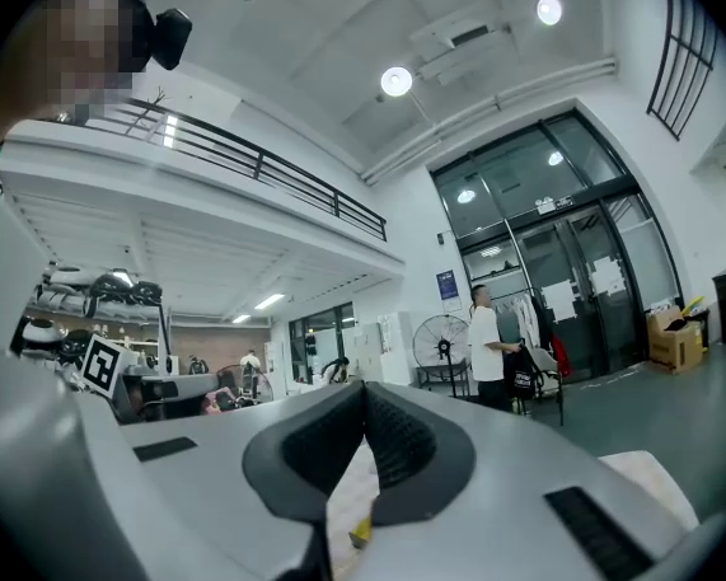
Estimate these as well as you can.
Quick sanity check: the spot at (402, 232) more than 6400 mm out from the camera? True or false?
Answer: false
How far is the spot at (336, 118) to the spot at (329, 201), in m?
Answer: 2.511 m
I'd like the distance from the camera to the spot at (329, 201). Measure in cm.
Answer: 302.2 cm
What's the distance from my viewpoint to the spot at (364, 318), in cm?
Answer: 428.1 cm
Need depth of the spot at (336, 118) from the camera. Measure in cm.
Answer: 350.0 cm
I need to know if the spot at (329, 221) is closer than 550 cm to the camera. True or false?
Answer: true
